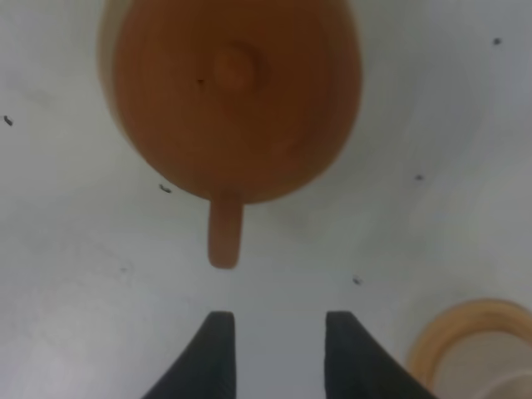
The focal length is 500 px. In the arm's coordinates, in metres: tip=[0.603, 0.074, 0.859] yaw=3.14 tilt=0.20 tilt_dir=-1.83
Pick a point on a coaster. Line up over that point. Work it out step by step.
Coaster: at (433, 345)
Where the gripper would land: (264, 218)
Error right in the image ~ 0.082 m
Error up in the image ~ -0.065 m
Image right, in the arm's axes = (cos(yaw), sin(yaw)) = (cos(3.14), sin(3.14)) = (-1.000, 0.002)
Image up, in the arm's axes = (-sin(yaw), cos(yaw)) = (-0.002, -1.000)
Move = error right * image right + error up * image up = 0.082 * (-1.000, 0.002) + (-0.065) * (-0.002, -1.000) = (-0.082, 0.065) m
Goal = tip + move = (0.603, 0.074) + (-0.082, 0.065) = (0.521, 0.139) m
Length of the move = sqrt((-0.082)**2 + 0.065**2) = 0.105 m
Already lined up (within 0.02 m)? 0.105 >= 0.02, so no
